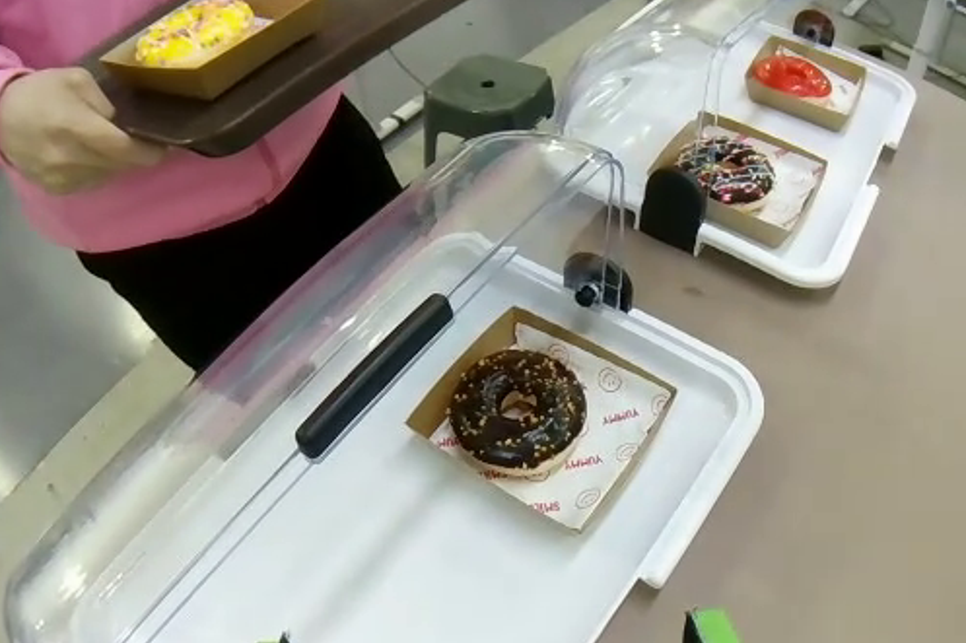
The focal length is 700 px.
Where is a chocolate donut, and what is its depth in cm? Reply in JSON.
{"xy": [517, 408], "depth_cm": 48.0}
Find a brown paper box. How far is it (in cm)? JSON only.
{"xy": [764, 96], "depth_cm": 67.1}
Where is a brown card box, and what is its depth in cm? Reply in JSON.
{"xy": [733, 218], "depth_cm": 56.5}
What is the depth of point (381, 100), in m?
2.322
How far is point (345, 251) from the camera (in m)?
0.371
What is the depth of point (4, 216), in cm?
231.0
